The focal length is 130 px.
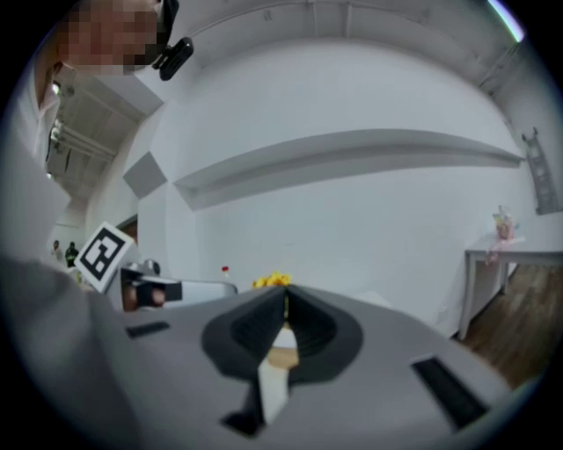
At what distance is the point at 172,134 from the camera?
0.611m

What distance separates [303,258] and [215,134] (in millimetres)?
799

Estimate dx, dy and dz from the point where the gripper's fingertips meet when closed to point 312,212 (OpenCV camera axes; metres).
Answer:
(0.147, -0.105, 0.518)

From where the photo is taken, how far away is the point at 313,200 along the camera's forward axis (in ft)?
2.063

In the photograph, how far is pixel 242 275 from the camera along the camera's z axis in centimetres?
65.3

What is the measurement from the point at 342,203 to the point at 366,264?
0.314 meters

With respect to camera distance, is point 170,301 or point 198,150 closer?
point 170,301

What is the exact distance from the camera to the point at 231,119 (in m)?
0.590

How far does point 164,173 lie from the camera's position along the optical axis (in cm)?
56.5

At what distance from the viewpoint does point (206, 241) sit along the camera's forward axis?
2.334 feet

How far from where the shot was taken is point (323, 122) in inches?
19.51

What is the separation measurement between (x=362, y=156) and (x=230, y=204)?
0.769m

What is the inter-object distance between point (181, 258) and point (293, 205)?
66.9 centimetres

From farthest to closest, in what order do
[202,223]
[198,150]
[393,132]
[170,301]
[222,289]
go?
[202,223], [198,150], [393,132], [222,289], [170,301]

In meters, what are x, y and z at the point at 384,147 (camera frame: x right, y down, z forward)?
(0.572, -0.430, 0.580)

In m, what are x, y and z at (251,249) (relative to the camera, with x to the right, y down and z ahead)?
(-0.165, 0.133, 0.658)

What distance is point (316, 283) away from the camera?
0.587 meters

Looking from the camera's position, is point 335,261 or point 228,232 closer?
point 335,261

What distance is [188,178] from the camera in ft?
2.060

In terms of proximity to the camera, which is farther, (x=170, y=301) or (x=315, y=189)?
(x=315, y=189)

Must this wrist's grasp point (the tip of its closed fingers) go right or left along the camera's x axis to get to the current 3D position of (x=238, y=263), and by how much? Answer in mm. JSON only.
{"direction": "left", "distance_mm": 229}

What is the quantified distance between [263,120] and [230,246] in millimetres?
666

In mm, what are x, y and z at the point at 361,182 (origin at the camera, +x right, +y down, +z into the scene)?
(391, -206, 598)

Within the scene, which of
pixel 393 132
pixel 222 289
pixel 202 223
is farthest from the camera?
pixel 202 223

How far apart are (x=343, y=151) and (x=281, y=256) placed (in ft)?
2.085

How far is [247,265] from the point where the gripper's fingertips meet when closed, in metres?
0.599

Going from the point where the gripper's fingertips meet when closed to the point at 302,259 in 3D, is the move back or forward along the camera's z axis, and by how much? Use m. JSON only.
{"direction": "forward", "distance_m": 0.504}
